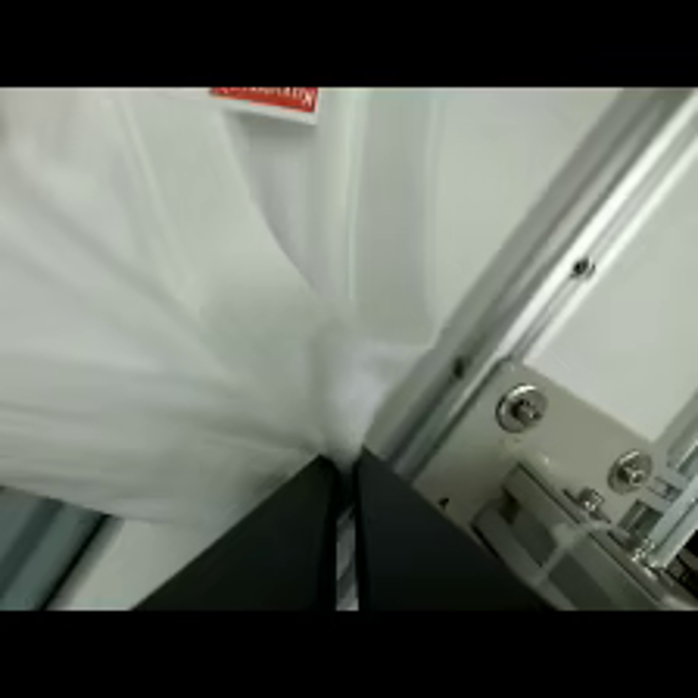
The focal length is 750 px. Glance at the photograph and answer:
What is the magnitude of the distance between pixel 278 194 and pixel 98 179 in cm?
5.4

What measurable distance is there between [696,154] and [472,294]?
0.090 m

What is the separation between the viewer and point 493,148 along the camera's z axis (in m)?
0.241

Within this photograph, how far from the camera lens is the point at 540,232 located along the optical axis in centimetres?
25.9

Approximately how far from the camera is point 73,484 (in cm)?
24.9

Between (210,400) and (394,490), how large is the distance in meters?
0.117

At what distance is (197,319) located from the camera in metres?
0.241

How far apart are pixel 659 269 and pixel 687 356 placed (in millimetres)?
44

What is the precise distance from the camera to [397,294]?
0.833ft

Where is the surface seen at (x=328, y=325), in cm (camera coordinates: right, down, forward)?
(0.1, -1.2, 25.0)

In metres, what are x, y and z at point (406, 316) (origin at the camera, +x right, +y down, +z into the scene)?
(0.028, -0.015, 0.259)

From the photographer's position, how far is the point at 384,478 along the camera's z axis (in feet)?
0.496

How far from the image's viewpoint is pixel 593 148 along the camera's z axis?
0.252 metres

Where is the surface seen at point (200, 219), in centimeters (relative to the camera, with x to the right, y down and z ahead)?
(-3.8, -4.4, 23.1)

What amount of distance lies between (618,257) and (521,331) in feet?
0.147

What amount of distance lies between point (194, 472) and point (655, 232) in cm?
18.5

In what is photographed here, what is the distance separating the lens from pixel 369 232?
9.54 inches

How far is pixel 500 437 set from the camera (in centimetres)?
26.4
